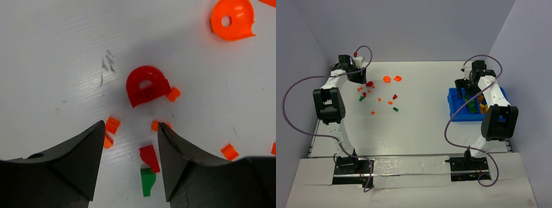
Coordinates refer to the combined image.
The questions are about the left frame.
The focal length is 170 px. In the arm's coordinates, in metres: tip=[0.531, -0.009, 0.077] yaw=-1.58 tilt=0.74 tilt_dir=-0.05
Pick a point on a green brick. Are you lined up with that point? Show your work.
Green brick: at (147, 182)
Going straight down, the gripper lands at: (131, 111)
Error right in the picture ≈ 0.022 m
Error up in the picture ≈ -0.090 m
Picture right, in the arm's axes = (cos(yaw), sin(yaw)) = (cos(-1.58), sin(-1.58)) = (-0.009, -1.000)
Picture up, in the arm's axes = (-sin(yaw), cos(yaw)) = (1.000, -0.009)
Move = error right × picture right + error up × picture up = 0.022 × (-0.009, -1.000) + (-0.090) × (1.000, -0.009) = (-0.090, -0.021) m
Goal = tip + move = (0.531, -0.009) + (-0.090, -0.021) = (0.441, -0.030) m
Distance to move = √((-0.090)² + (-0.021)²) = 0.092 m
Lined up (within 0.02 m)? 0.092 ≥ 0.02, so no
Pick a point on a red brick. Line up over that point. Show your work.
Red brick: at (149, 157)
Going straight down, the gripper lands at: (131, 111)
Error right in the picture ≈ 0.024 m
Error up in the picture ≈ -0.055 m
Picture right, in the arm's axes = (cos(yaw), sin(yaw)) = (cos(-1.58), sin(-1.58)) = (-0.009, -1.000)
Picture up, in the arm's axes = (-sin(yaw), cos(yaw)) = (1.000, -0.009)
Move = error right × picture right + error up × picture up = 0.024 × (-0.009, -1.000) + (-0.055) × (1.000, -0.009) = (-0.055, -0.024) m
Goal = tip + move = (0.531, -0.009) + (-0.055, -0.024) = (0.476, -0.033) m
Distance to move = √((-0.055)² + (-0.024)²) = 0.060 m
Lined up to begin with (within 0.02 m)? 0.060 ≥ 0.02, so no
